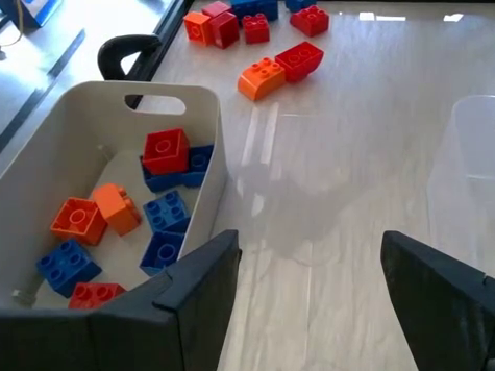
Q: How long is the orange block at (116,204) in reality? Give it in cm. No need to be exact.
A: 4 cm.
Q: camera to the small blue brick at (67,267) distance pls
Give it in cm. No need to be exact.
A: 25 cm.
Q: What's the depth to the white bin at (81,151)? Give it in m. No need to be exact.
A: 0.30 m.
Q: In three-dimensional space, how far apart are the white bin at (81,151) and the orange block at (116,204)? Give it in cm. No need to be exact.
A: 7 cm.
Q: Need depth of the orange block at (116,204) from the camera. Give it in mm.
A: 271 mm.
